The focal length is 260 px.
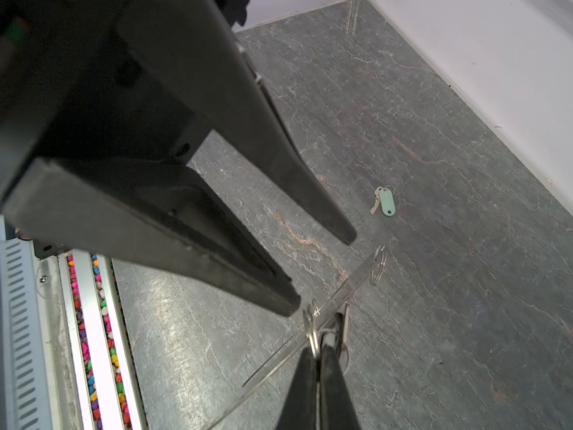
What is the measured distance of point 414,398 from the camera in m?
0.321

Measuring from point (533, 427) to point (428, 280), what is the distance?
20.1 cm

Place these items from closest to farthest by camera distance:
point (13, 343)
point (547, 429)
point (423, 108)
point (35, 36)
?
1. point (35, 36)
2. point (547, 429)
3. point (13, 343)
4. point (423, 108)

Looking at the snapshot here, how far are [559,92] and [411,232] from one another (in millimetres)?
329

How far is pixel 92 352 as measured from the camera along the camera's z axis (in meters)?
0.373

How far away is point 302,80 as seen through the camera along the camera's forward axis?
21.94 inches

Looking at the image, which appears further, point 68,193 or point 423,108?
point 423,108

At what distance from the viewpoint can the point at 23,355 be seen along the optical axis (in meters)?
0.374

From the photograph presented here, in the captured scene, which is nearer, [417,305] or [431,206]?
[417,305]

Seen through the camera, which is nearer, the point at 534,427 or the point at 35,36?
the point at 35,36

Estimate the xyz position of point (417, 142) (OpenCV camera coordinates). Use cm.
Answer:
(25.3, -13.0, 48.1)

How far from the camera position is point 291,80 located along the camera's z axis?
55.8cm

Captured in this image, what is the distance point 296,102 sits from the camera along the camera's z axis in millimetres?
533

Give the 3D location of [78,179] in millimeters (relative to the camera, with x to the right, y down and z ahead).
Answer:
(-47, -8, 66)

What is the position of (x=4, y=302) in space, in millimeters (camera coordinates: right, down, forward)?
(-382, 111, 404)

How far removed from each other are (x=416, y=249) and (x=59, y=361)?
1.676ft

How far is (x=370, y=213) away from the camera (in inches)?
16.80

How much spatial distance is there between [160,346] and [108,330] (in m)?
0.078

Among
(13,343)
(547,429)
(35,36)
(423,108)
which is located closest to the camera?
(35,36)

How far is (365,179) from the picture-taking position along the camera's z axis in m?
0.453

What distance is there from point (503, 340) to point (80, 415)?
55.3 centimetres

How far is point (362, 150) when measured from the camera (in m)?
0.479

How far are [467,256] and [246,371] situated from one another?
364 millimetres
